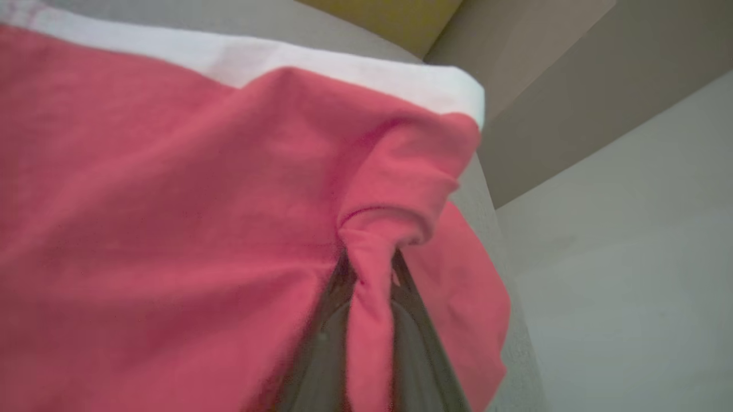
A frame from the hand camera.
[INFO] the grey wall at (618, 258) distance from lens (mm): 414
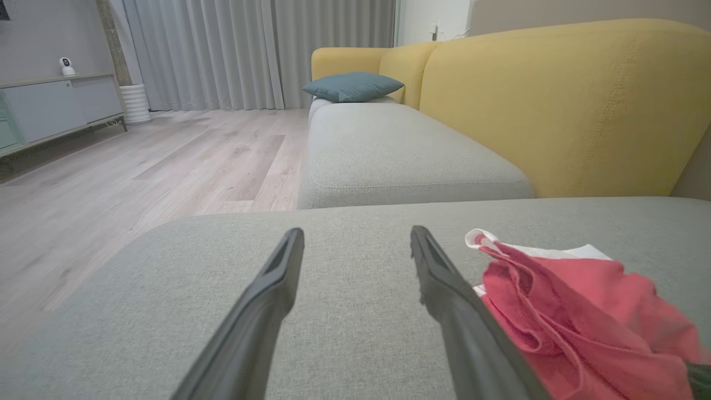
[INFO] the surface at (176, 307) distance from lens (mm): 248
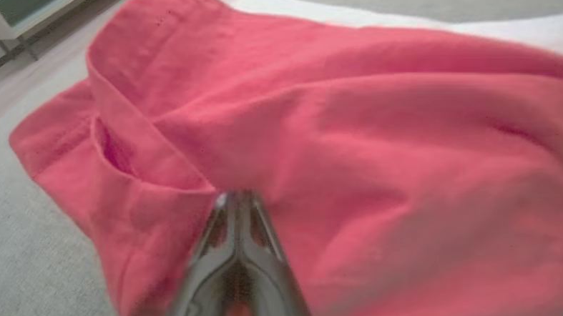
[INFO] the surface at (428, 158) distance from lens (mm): 90
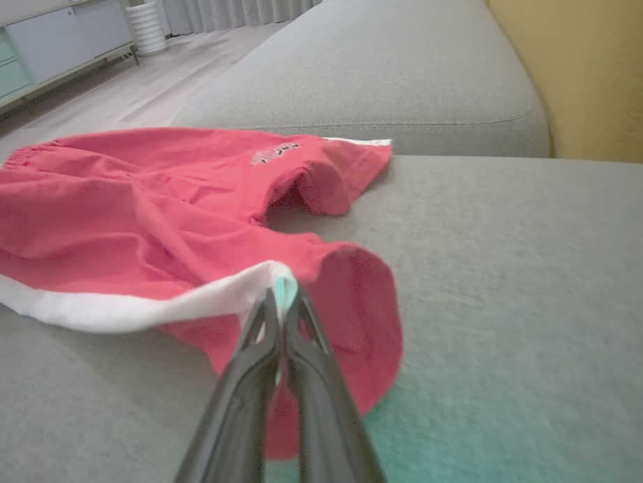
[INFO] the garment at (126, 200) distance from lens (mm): 175
